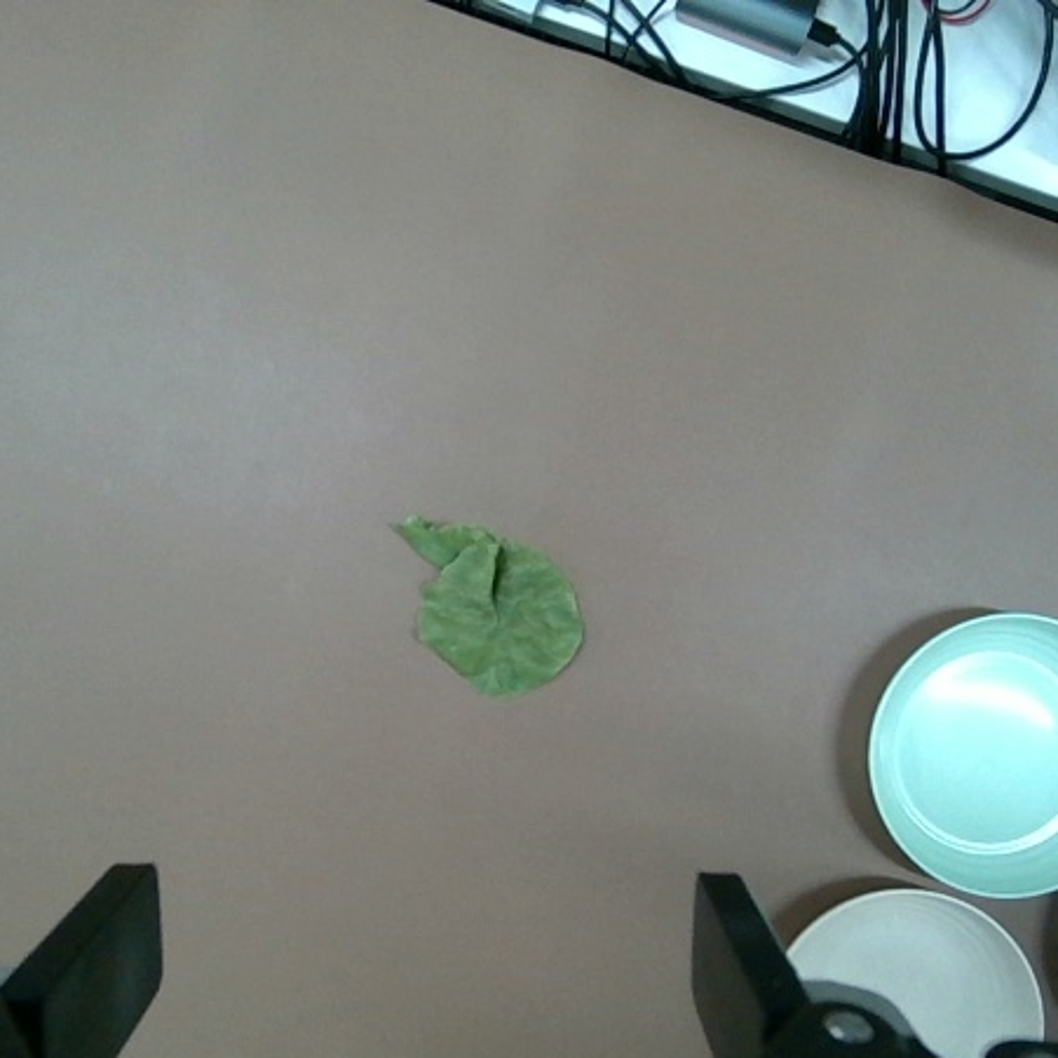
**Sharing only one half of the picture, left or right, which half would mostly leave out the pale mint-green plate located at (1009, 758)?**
left

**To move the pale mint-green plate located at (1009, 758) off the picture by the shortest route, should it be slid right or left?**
right

